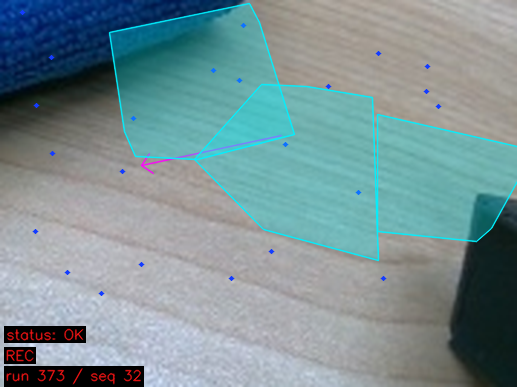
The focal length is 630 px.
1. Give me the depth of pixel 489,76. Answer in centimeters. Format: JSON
{"value_cm": 13.4}
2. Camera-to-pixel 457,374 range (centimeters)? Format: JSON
{"value_cm": 10.6}
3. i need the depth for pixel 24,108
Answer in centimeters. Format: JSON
{"value_cm": 11.1}
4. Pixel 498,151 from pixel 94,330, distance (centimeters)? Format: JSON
{"value_cm": 8.0}
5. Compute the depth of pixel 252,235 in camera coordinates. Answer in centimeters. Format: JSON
{"value_cm": 10.9}
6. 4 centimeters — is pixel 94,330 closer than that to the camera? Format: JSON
{"value": false}
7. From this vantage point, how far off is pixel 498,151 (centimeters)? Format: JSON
{"value_cm": 12.6}
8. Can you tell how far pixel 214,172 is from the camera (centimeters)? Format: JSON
{"value_cm": 11.3}
